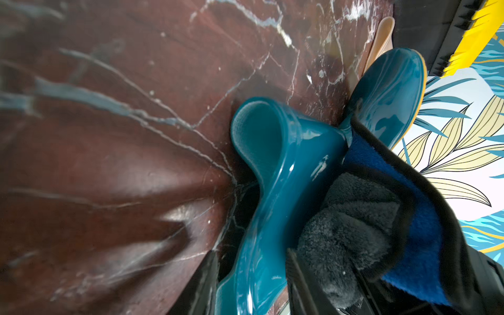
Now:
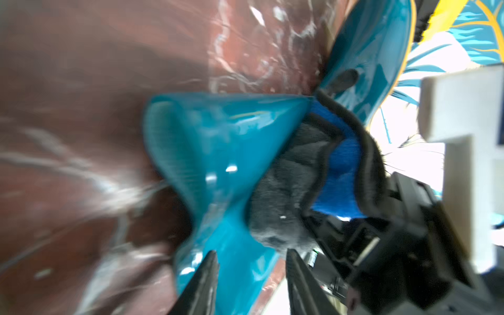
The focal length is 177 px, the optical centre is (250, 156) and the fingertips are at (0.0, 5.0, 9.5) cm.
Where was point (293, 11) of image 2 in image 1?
[331, 68]
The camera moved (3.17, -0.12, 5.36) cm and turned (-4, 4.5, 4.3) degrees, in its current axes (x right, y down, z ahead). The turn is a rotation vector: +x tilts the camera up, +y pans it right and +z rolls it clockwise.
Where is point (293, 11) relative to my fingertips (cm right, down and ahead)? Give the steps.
In image 1: (331, 68)
Lens distortion: small
Without the rotation = (331, 68) rotated by (4, -4.5, -4.3) degrees = (310, 50)
Disparity in y = 50 - 11 = 39 px
Pixels from centre = 50 - 156 = -106 px
Depth = (focal length · move down - pixels from centre · move ahead) / disparity = (177 · (-0.12) - (-106) · 5.36) / 39 = (-21.24 - (-568.16)) / 39 = 546.92 / 39 = 14.0 cm
Right of the camera ≈ 3.4 cm
Down from the camera ≈ -10.8 cm
From the fingertips = (right, down, depth) - fingertips = (3.4, -10.8, 14.0) - (0.0, 5.0, 9.5) = (3.4, -15.8, 4.5) cm
Between the fingers? no
